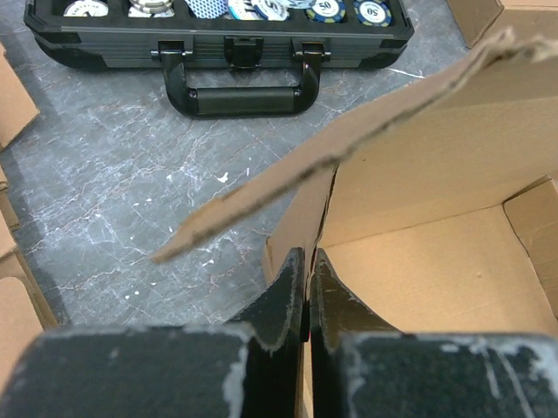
Given 6 inches, is the spot at [253, 287] nearer the camera than that? No.
Given 17 inches, is the spot at [125, 150] nearer the camera than that? Yes.
Given 9 inches, is the spot at [521, 32] nearer the camera than that? No.
Given 27 inches, is the spot at [167, 293] nearer the camera than that? Yes.
